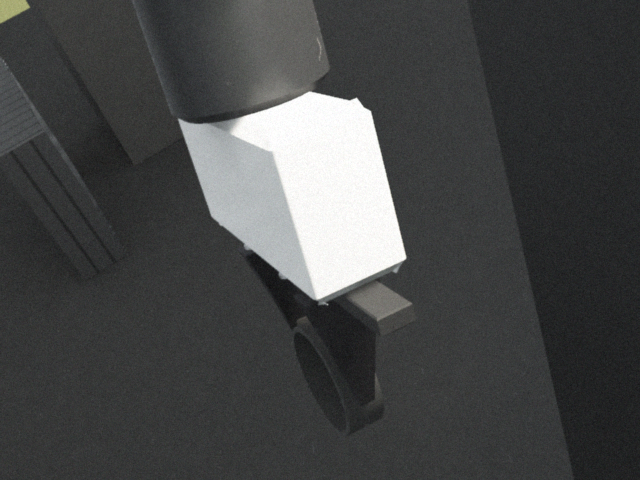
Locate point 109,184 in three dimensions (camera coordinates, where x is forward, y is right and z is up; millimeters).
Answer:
(2538, -697, 184)

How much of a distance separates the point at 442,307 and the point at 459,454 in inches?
14.34

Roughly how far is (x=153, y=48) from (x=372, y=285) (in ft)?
0.303

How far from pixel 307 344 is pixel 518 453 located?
1.161 metres

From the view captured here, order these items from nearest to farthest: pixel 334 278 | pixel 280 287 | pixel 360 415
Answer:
pixel 334 278 < pixel 360 415 < pixel 280 287

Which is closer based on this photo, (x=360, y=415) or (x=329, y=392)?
(x=360, y=415)

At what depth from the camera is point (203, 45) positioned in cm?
20.9

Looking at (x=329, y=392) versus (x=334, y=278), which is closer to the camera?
(x=334, y=278)

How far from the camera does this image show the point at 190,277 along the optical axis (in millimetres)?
2027

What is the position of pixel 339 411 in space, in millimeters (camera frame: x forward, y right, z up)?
(291, 7, -65)

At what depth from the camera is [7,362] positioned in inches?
79.45

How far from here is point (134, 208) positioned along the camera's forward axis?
93.49 inches

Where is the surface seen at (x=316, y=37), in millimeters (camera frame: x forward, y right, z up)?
(225, -1, 59)

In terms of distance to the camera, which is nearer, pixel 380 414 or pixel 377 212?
pixel 377 212

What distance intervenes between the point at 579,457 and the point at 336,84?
187.0 centimetres

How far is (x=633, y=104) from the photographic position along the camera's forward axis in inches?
16.70

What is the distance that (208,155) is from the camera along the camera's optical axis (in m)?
0.259

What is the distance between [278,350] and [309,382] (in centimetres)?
144.4

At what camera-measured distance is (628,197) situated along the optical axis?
47.8 centimetres

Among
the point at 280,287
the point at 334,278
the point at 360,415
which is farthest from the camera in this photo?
the point at 280,287

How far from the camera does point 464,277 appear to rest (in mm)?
1701

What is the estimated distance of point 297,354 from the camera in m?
0.294

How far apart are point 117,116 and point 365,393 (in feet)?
7.698
